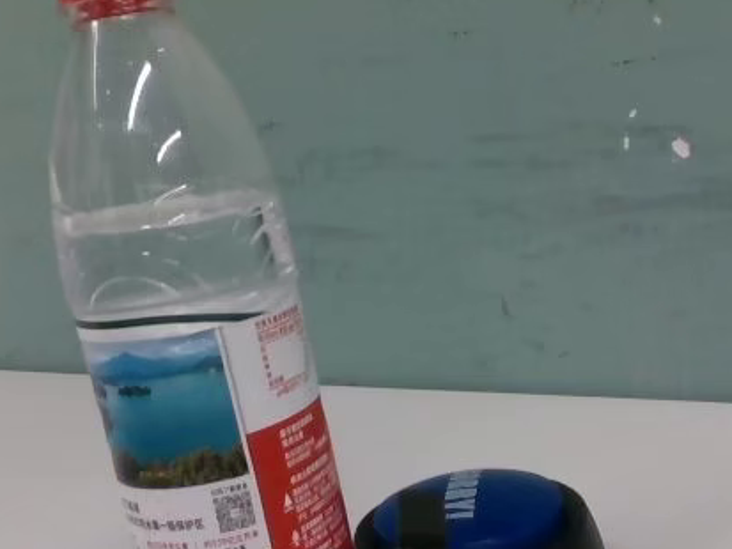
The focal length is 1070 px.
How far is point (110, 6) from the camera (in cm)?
27.8
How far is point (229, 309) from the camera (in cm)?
28.0
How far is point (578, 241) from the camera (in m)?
0.54
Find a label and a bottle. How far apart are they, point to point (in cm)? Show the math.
Label: pixel (210, 409), depth ≈ 28.1 cm
Bottle: pixel (167, 215), depth ≈ 27.4 cm
Gap in the image plane ≈ 5.1 cm
Depth gap = 28.1 − 27.4 = 0.7 cm
Total distance = √(gap in the image plane² + depth gap²) = √(5.1² + 0.7²) = 5.1 cm
